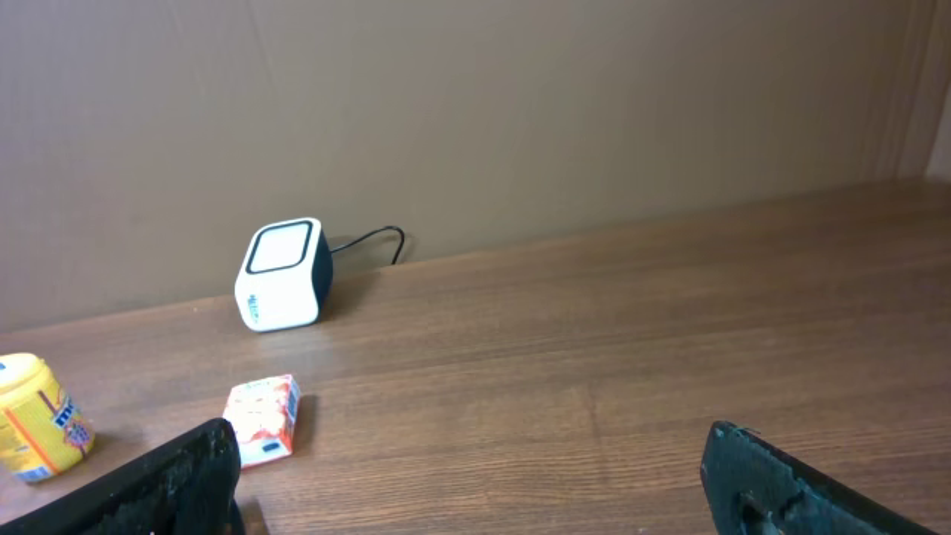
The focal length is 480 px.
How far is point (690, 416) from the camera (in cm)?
32.4
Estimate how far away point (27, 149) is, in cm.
59.4
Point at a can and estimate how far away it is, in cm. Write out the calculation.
Pixel: (48, 436)
Edges: (47, 366), (47, 477)
Apparent size = 477 - 366 = 111 px
Real size ≈ 8.9 cm
Distance = focal length × real size / apparent size = 480 × 8.9 / 111 = 38.5 cm
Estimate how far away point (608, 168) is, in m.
0.607
